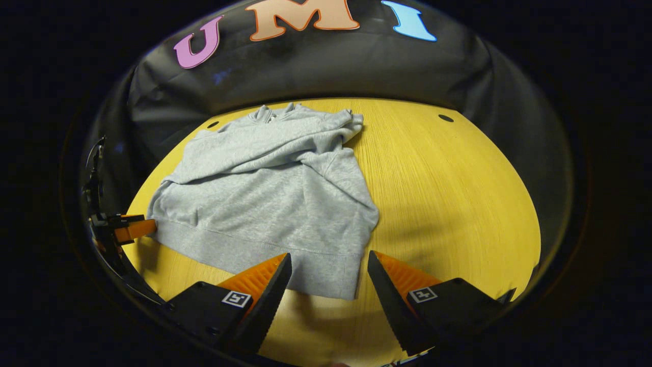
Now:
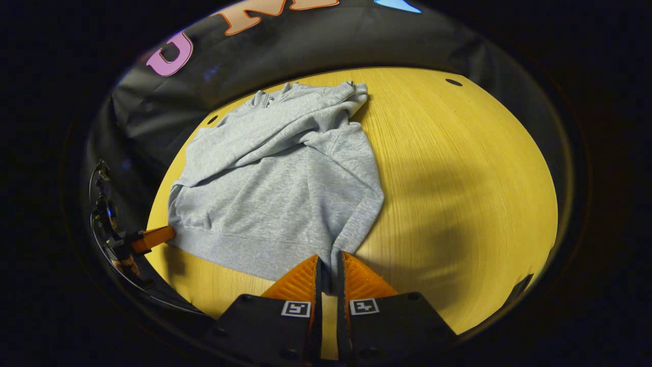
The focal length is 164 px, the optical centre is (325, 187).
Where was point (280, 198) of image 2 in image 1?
[271, 206]
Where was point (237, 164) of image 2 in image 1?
[233, 170]
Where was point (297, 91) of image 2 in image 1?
[299, 112]
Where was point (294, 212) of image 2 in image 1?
[283, 218]
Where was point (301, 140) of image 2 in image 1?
[299, 158]
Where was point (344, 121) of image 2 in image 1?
[338, 146]
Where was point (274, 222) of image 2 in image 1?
[262, 226]
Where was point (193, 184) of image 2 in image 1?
[185, 182]
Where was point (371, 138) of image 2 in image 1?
[360, 165]
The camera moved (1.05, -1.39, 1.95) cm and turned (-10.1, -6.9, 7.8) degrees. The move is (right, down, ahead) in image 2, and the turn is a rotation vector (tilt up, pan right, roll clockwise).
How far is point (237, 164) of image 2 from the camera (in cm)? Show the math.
Same point in image 1: (233, 170)
Lens distortion: too large to triangulate
Estimated depth ≈ 24.5 cm
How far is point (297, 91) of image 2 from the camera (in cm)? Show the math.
Same point in image 1: (299, 112)
Lens distortion: too large to triangulate
Estimated depth ≈ 31.0 cm
